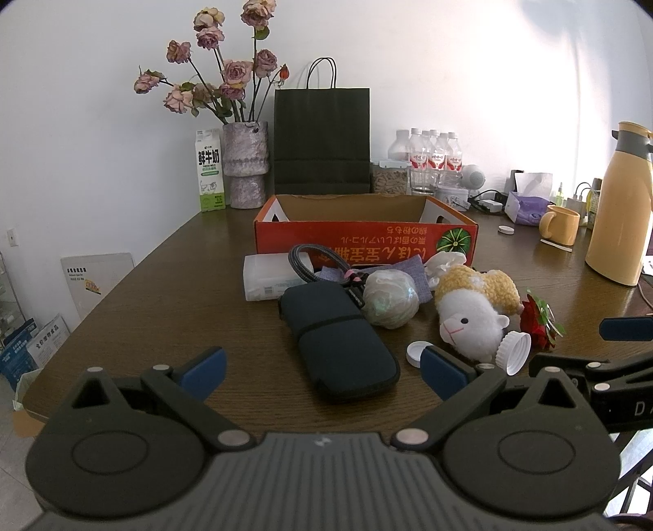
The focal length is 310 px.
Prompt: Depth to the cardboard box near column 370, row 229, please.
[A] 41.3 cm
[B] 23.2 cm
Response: [A] 41.3 cm

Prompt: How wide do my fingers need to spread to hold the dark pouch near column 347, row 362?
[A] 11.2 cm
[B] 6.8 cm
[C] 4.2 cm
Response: [B] 6.8 cm

